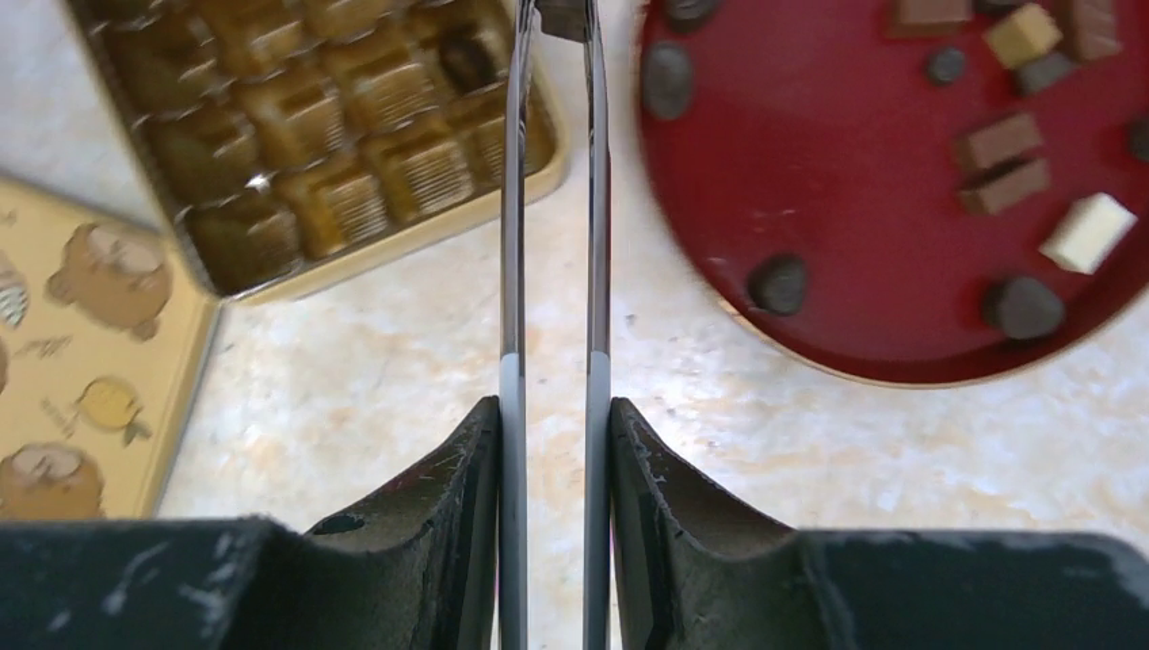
Width-wise, the white block near (1099, 222) comes in at 2.7 centimetres.
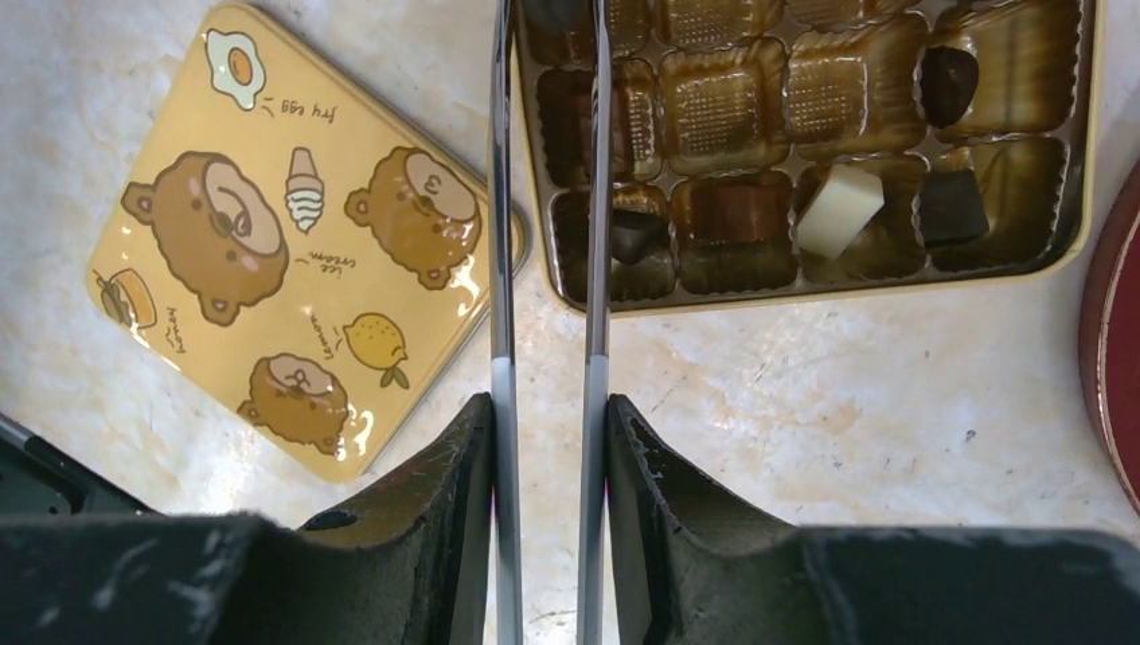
Width-wise, the gold tin near (291, 258) comes in at 18.2 centimetres.
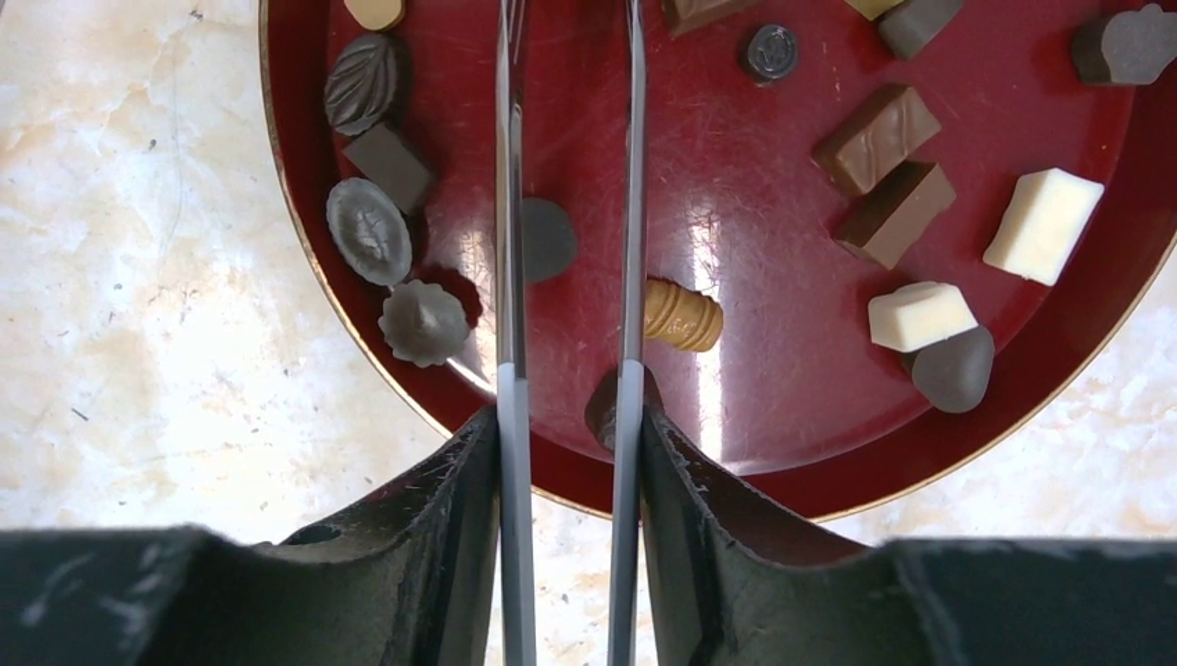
Width-wise, the chocolate near (893, 124) comes in at 2.3 centimetres.
